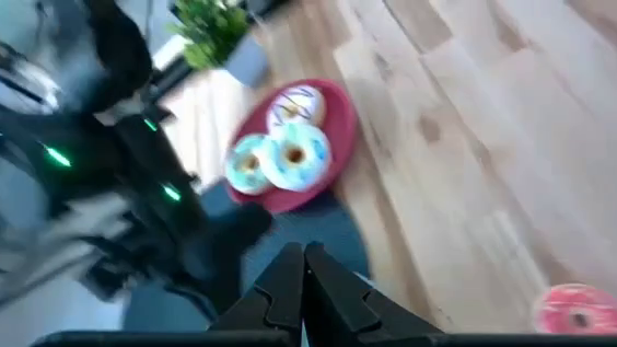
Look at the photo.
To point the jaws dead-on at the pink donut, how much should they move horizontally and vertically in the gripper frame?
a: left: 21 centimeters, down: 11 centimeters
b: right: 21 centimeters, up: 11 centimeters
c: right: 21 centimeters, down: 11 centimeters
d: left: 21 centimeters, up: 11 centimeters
c

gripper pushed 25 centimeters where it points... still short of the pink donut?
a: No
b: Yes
a

